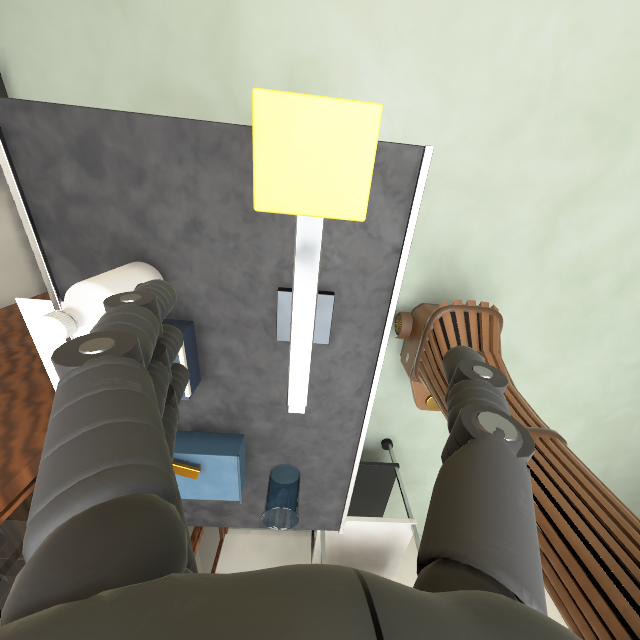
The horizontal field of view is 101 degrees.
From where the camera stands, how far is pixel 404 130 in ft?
3.514

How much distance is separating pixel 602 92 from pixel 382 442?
2.039 m

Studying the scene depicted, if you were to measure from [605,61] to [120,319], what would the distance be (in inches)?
68.93

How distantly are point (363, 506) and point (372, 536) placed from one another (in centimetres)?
44.3

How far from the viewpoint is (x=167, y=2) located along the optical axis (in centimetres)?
90.2

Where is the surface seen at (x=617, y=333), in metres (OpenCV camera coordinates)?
(1.706, 0.077, 1.504)

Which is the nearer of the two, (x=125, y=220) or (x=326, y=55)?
(x=125, y=220)

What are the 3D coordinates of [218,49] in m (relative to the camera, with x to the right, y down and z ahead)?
(-0.370, -0.986, 0.956)

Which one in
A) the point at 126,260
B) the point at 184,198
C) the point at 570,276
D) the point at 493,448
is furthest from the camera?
the point at 570,276

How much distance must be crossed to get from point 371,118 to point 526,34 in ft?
4.685

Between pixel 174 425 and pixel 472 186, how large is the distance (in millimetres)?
1436

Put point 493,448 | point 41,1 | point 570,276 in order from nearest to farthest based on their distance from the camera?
point 493,448, point 41,1, point 570,276

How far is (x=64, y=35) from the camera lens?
934 millimetres

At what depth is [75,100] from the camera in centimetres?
101.2

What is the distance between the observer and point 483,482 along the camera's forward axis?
0.215ft

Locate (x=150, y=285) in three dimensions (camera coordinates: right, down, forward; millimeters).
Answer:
(-70, -14, 109)

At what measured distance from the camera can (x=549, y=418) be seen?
1.786 meters

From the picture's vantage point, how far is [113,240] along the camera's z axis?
42.5cm

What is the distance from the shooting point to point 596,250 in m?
1.296

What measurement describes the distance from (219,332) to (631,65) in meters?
1.763

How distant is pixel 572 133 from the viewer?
108.5 centimetres

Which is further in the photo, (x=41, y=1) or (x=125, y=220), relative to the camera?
(x=41, y=1)
